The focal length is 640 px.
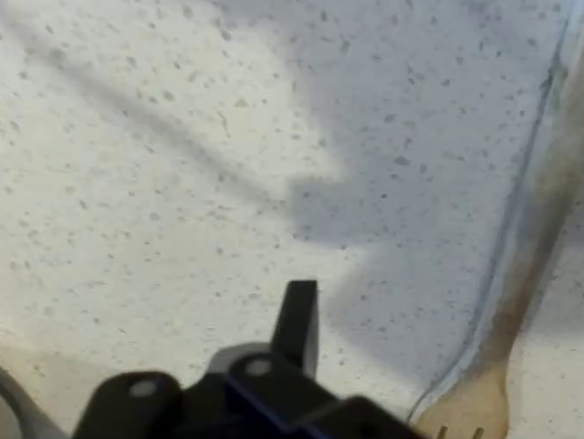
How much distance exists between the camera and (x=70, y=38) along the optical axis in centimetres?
23.4

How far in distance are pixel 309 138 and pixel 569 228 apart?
0.400 ft

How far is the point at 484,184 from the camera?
0.259m

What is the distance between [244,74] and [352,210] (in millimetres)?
72

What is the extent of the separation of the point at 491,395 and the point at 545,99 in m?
0.167

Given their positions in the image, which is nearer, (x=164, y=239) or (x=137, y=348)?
(x=164, y=239)

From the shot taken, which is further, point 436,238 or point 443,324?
point 443,324

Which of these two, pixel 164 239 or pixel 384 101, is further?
pixel 164 239

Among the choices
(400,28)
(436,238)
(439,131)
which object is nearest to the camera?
(400,28)

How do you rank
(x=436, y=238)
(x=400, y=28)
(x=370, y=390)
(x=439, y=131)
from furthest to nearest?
(x=370, y=390) > (x=436, y=238) > (x=439, y=131) > (x=400, y=28)

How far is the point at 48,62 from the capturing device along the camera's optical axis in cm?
23.9

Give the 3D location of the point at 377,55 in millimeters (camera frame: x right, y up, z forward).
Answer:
(31, 59, 231)

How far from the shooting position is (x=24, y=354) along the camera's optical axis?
1.061 feet

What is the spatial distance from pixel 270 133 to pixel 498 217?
4.07 inches

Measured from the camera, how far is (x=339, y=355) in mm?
319

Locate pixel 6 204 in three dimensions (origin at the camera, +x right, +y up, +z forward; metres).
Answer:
(-0.114, 0.006, 0.274)

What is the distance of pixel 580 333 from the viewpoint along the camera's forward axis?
1.003ft

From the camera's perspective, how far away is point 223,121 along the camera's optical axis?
0.248 m

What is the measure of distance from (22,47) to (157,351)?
0.153m

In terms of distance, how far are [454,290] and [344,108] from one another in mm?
107

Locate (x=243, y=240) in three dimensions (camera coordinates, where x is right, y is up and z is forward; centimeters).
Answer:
(-2.0, -0.9, 28.0)

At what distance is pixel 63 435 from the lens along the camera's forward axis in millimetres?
360

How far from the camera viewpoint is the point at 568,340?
0.308m
